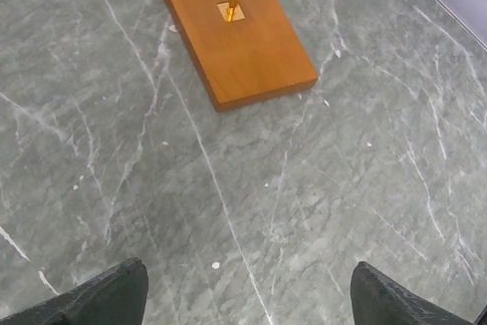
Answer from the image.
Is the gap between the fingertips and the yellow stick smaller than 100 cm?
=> yep
